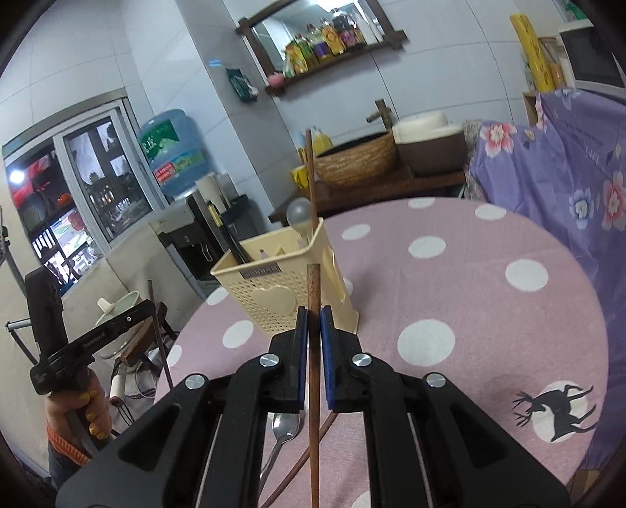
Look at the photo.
Q1. Tell me the distance between the camera and the surface at (337,394). Report lengths in metres.
A1. 0.063 metres

Q2. Please identify which of the surface at (434,99) and the surface at (439,412) is nearest the camera.
A2. the surface at (439,412)

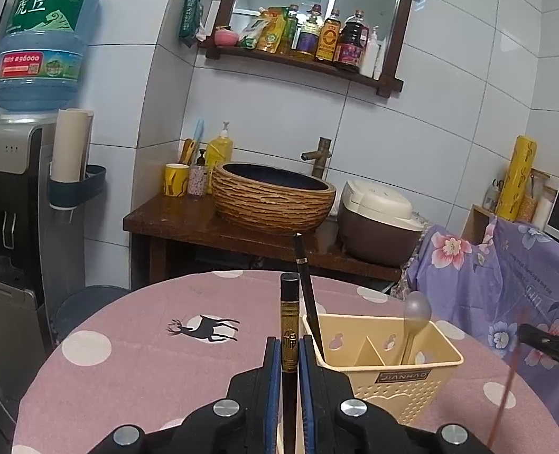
Q3. Tell me the distance between the camera and the surface at (371,39). Report lengths in metres.
A3. 1.022 metres

Q4. Please identify which of the surface at (233,12) and the surface at (189,317) is nearest the camera.
A4. the surface at (189,317)

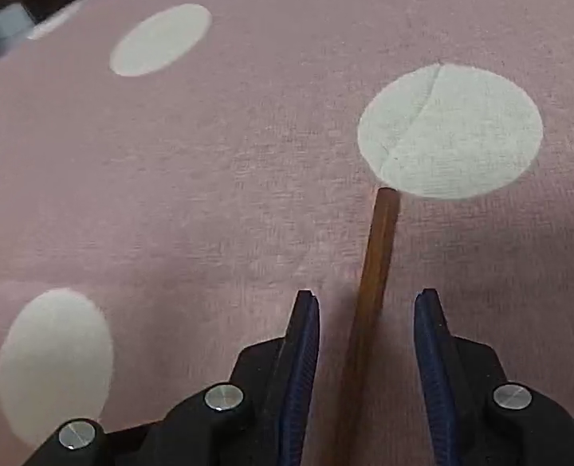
Q5. Tell me the distance between the camera and the surface at (206,109). Report lengths in metres.
A5. 0.224 metres

Q6. Please identify which of the surface at (469,62) and the surface at (156,24) is nearest the camera.
A6. the surface at (469,62)

